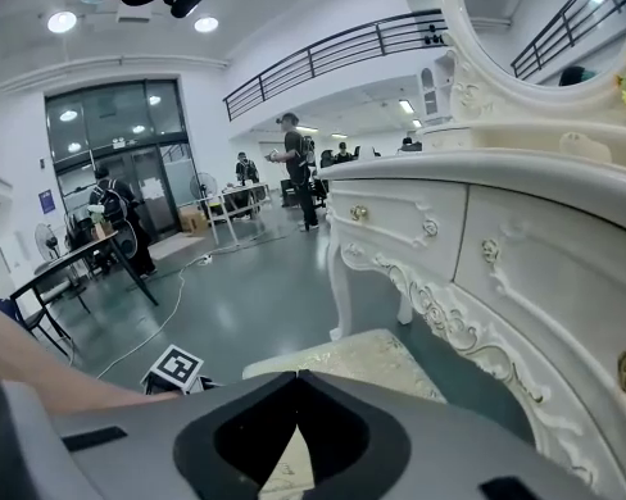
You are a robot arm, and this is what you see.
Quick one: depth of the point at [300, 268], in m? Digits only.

1.71

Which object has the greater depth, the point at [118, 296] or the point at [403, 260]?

point at [118, 296]

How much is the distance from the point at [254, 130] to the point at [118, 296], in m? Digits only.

5.06

